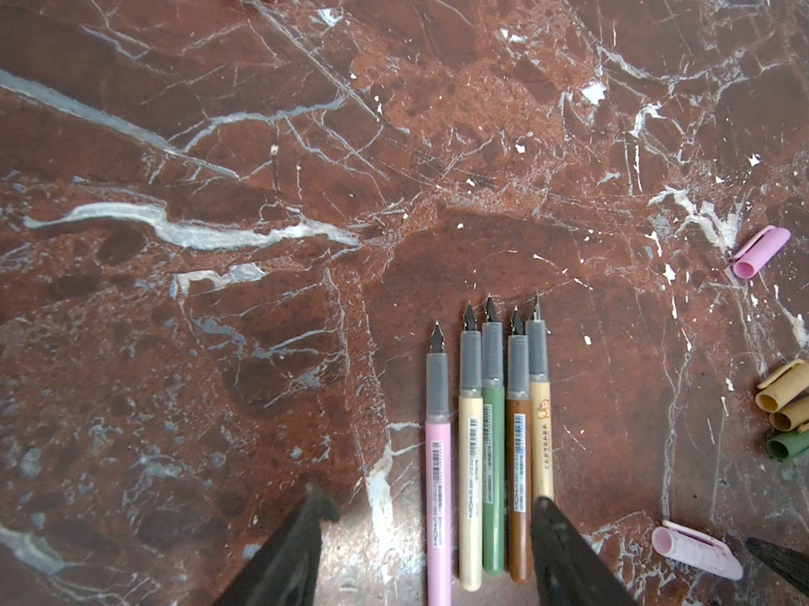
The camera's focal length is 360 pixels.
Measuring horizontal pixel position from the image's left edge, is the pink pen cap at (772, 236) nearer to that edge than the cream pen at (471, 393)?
No.
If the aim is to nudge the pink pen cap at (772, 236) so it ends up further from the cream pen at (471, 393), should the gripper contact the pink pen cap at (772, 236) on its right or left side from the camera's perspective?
Left.
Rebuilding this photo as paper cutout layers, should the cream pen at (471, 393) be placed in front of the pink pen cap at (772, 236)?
Yes.
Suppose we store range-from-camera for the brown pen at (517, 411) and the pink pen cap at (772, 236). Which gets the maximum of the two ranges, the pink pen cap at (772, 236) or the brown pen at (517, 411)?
The pink pen cap.
